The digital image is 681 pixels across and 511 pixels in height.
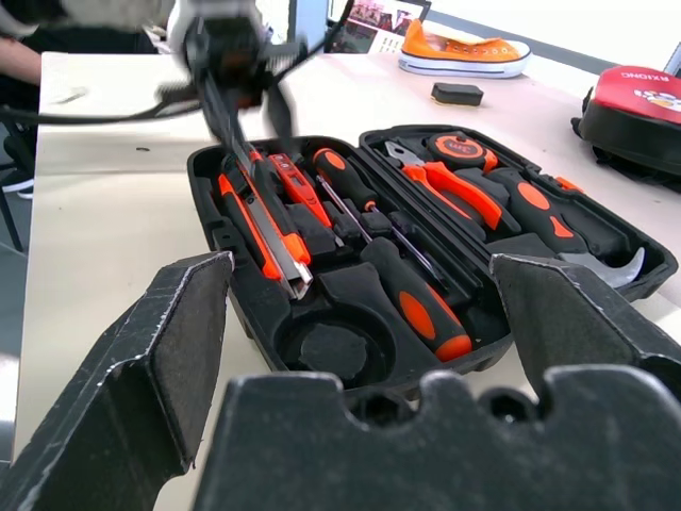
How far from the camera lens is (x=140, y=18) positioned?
0.305 meters

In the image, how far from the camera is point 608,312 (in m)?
0.064

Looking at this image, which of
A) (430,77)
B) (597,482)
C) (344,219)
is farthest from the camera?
(430,77)

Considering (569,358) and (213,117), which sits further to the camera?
(213,117)

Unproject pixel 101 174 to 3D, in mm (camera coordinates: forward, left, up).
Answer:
(334, 187, 63)

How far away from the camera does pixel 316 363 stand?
197 millimetres

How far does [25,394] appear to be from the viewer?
7.26 inches

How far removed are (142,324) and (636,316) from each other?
0.247 ft

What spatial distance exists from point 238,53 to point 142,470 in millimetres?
240

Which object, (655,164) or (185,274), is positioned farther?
(655,164)

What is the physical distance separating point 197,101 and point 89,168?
0.129 meters

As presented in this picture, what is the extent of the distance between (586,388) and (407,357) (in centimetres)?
15.3

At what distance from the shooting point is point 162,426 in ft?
0.206

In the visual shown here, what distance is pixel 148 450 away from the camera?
6.1cm

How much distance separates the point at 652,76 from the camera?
0.514m

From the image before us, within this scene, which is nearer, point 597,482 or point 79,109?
point 597,482

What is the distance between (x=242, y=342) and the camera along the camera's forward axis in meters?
0.221

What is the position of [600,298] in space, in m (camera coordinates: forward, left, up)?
(0.067, -0.043, -0.008)

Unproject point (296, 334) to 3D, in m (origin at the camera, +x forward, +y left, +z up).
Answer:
(0.210, 0.019, -0.041)

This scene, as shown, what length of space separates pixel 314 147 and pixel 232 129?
115mm

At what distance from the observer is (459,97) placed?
22.96 inches

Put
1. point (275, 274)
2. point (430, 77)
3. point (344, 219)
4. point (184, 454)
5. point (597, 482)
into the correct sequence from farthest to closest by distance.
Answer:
point (430, 77) → point (344, 219) → point (275, 274) → point (184, 454) → point (597, 482)

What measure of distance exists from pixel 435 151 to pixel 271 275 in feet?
0.711
